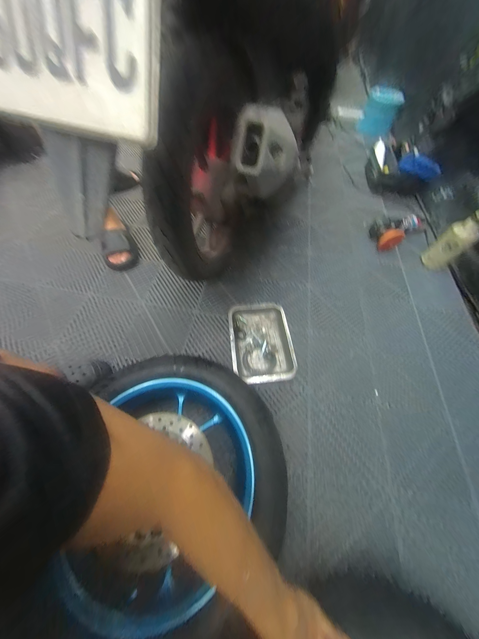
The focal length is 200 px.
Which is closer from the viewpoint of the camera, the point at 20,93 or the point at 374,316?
the point at 20,93

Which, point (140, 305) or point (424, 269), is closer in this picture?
point (140, 305)

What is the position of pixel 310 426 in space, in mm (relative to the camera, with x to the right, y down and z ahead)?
(194, 290, 553)

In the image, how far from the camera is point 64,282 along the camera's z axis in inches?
29.68

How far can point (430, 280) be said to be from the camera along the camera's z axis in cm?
82.4

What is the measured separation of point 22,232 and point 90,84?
108.8cm

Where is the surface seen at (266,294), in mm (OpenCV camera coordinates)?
(100, -94, 767)

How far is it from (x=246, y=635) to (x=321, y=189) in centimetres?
153.0

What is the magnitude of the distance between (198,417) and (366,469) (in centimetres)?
44.3

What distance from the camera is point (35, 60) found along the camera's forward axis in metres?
0.19

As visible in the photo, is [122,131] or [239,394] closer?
[122,131]

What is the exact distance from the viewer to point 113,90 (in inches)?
7.24

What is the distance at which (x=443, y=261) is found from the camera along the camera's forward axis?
0.82 metres

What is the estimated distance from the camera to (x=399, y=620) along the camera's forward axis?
33.4cm

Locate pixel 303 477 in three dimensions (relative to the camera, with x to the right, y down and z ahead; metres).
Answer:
(0.156, 0.385, 0.495)

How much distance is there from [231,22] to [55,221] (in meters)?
0.96

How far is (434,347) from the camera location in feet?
2.27

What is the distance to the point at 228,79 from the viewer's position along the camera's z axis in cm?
46.9

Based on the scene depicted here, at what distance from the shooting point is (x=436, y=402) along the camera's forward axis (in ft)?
1.98

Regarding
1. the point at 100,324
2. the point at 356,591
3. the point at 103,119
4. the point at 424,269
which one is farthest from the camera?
the point at 424,269

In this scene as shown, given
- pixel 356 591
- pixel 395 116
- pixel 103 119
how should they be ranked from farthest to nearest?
pixel 395 116, pixel 356 591, pixel 103 119

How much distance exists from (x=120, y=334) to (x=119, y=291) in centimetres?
17.6

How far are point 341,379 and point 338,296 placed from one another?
0.32 metres
